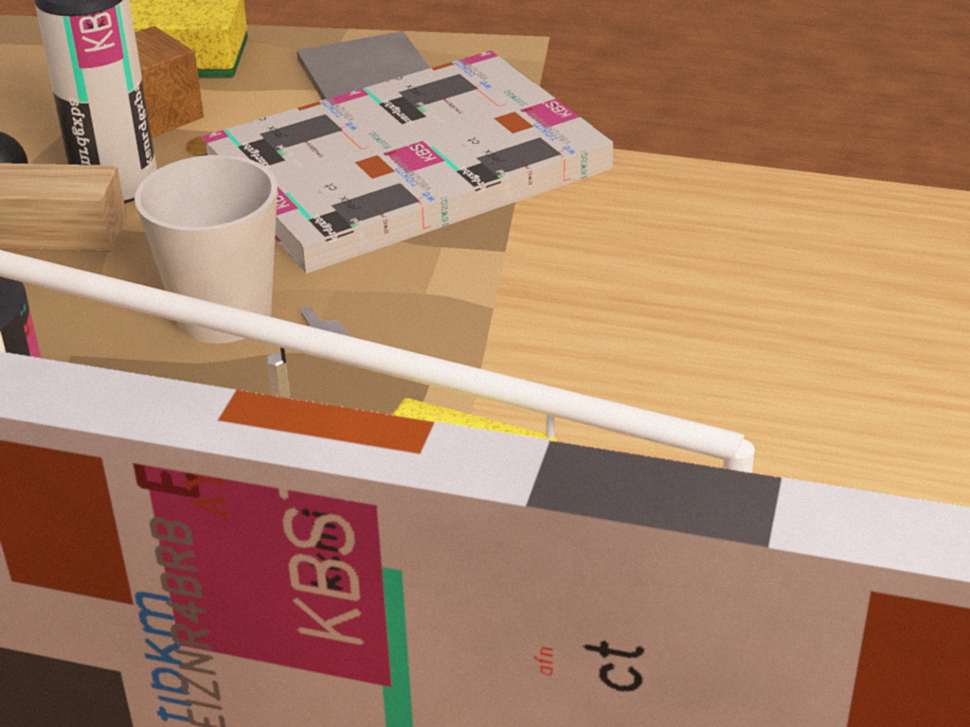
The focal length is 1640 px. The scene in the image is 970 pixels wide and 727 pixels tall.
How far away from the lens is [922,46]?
255.0 centimetres

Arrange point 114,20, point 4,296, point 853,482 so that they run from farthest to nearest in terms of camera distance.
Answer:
point 114,20, point 853,482, point 4,296

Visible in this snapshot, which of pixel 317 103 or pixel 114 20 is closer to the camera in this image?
pixel 114 20

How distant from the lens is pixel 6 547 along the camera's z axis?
0.363 m

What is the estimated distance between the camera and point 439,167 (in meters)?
1.002

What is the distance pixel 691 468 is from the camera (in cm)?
32.1

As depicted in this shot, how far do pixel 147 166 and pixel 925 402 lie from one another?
485mm

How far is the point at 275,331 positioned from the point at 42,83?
1.955 ft

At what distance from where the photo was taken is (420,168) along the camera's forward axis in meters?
1.001

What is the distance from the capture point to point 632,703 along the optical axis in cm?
34.0

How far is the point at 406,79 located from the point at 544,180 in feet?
0.469

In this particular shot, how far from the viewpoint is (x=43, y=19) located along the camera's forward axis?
939 millimetres

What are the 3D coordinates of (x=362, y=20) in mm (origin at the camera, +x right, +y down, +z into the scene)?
(-199, -557, 2660)

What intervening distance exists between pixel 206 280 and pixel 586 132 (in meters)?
0.288

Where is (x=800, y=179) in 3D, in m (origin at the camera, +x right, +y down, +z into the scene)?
(0.197, -0.115, 1.020)

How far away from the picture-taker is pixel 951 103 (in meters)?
2.407

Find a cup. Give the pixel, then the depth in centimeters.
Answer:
(215,251), 85.0 centimeters

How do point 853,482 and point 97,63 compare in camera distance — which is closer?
point 853,482
